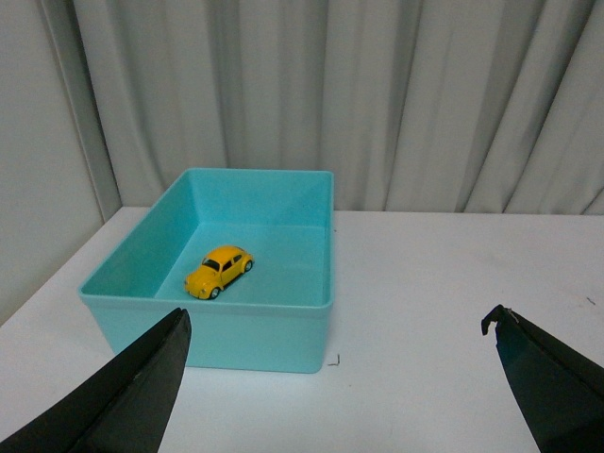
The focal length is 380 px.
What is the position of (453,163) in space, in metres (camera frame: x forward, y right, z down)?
(0.619, 0.250, -0.113)

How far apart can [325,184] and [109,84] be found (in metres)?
0.35

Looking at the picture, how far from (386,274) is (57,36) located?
57.4cm

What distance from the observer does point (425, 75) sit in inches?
21.00

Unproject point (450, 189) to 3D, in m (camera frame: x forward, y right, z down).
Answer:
(0.642, 0.255, -0.073)

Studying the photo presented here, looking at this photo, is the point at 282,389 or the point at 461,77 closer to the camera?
the point at 282,389

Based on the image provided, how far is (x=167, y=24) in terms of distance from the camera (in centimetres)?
52.2

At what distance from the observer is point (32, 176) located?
1.638 ft

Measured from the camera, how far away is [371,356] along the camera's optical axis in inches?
16.20

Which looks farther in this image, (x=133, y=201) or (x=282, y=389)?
(x=133, y=201)

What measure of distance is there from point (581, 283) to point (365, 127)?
388 mm

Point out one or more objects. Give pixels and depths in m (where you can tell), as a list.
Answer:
- white table [444,284]: 0.527 m
- beetle [218,270]: 0.469 m
- turquoise bin [237,338]

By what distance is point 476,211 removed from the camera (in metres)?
0.68

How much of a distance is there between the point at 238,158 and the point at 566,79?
0.51 metres

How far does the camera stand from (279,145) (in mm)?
616

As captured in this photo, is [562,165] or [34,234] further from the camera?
[562,165]

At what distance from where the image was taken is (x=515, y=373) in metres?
0.09

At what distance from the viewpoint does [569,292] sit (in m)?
0.52
